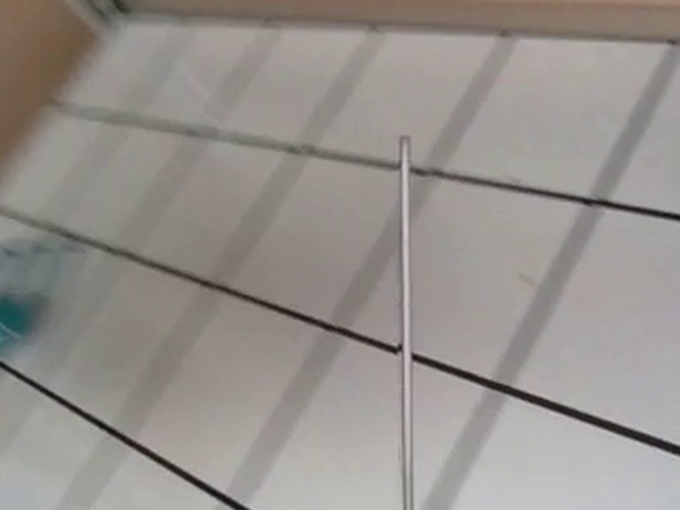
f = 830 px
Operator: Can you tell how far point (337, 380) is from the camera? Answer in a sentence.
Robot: From the lens, point (337, 380) is about 0.403 metres away.
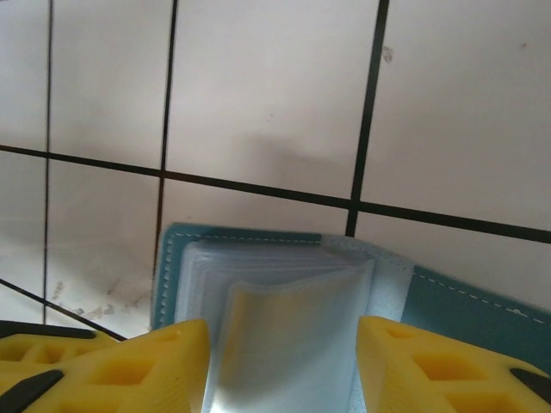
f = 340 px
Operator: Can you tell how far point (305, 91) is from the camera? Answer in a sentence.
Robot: From the lens, point (305, 91) is about 0.137 metres away.
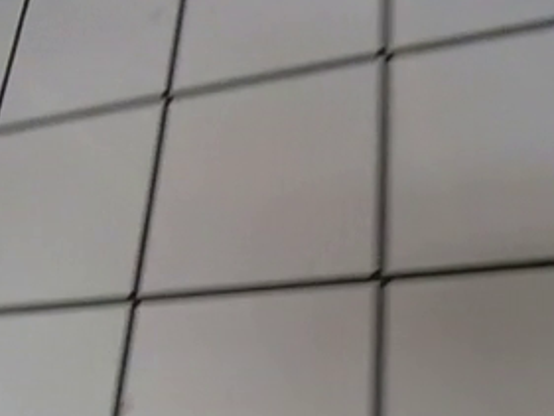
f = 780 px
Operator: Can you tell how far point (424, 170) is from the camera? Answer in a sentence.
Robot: From the lens, point (424, 170) is about 0.290 metres away.
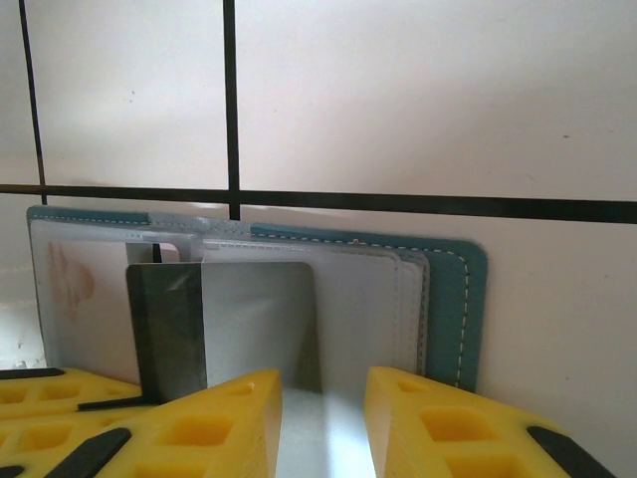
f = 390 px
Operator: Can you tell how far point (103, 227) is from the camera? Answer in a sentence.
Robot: From the lens, point (103, 227) is about 0.127 metres away.
